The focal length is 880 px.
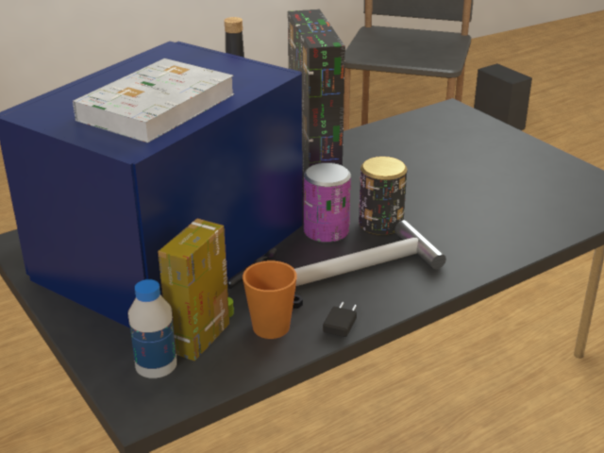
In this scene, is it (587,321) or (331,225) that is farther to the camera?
(587,321)

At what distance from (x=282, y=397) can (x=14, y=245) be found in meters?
1.085

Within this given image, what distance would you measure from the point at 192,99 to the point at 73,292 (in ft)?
1.101

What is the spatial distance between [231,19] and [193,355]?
0.577 meters

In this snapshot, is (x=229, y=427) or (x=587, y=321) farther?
(x=587, y=321)

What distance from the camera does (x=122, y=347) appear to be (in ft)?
3.884

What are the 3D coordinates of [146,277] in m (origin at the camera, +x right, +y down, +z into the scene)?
(-0.204, 0.068, 1.153)

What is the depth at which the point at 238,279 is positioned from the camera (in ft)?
4.276

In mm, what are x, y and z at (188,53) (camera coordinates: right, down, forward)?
(-181, -275, 1391)

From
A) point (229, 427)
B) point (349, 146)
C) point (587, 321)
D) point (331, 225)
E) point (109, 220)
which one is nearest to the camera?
point (109, 220)

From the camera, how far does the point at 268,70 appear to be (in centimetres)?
132.7

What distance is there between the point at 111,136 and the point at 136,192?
0.095 m

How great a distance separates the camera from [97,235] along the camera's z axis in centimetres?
116.7

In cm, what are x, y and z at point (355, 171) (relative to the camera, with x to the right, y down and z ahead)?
(9.8, -10.2, 161.8)

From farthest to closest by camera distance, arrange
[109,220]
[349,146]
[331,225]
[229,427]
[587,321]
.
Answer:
1. [587,321]
2. [229,427]
3. [349,146]
4. [331,225]
5. [109,220]

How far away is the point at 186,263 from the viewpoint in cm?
107.8

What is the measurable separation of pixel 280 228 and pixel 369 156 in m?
0.346

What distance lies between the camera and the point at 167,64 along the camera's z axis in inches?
49.98

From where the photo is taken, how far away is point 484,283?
1309 millimetres

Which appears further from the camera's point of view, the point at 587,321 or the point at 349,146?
the point at 587,321

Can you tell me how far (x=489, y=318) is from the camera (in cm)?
260.6

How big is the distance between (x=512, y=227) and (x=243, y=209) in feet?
1.509

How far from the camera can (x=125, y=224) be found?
44.10 inches
